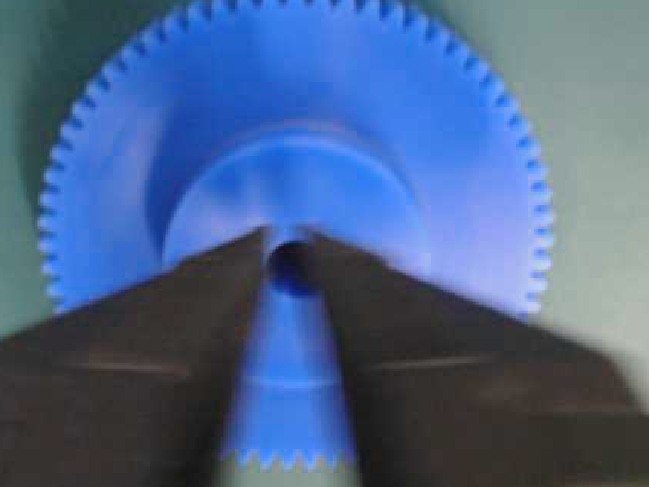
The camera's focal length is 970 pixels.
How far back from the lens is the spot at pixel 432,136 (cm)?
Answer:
about 19.0 cm
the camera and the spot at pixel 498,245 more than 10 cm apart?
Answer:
yes
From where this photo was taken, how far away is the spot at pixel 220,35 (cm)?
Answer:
about 18.3 cm
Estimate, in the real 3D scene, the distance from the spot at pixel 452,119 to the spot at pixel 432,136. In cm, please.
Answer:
about 0.5 cm
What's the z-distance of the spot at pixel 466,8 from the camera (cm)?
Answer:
about 19.7 cm
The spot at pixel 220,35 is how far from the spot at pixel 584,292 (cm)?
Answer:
about 10.0 cm
